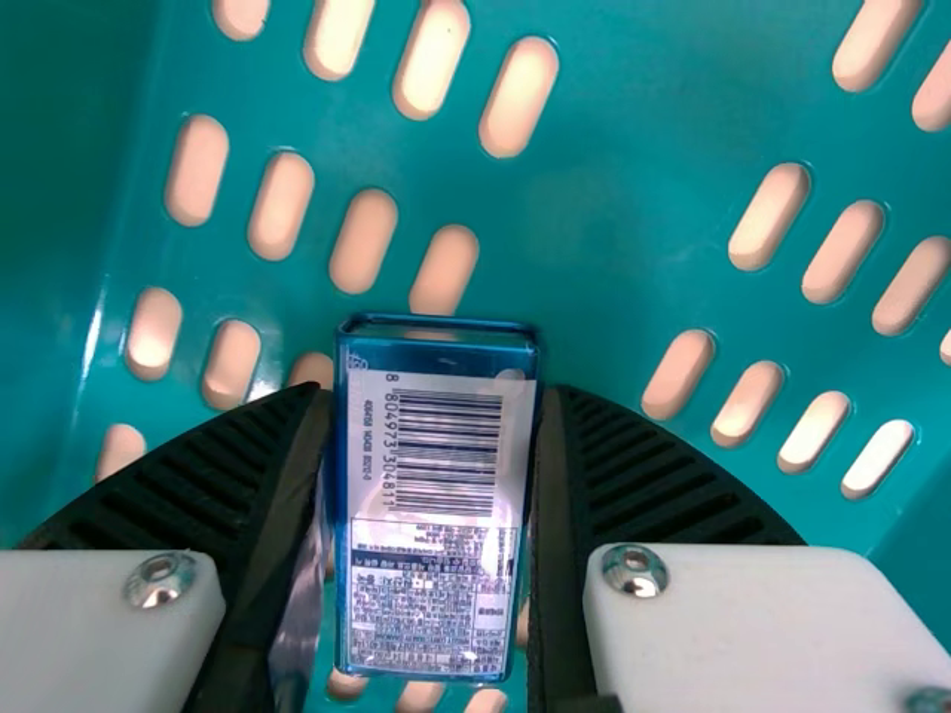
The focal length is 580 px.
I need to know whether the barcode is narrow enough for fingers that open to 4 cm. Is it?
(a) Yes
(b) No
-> a
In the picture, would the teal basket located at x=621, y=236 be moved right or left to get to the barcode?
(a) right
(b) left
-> b
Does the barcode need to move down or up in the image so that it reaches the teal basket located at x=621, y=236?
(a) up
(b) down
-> a
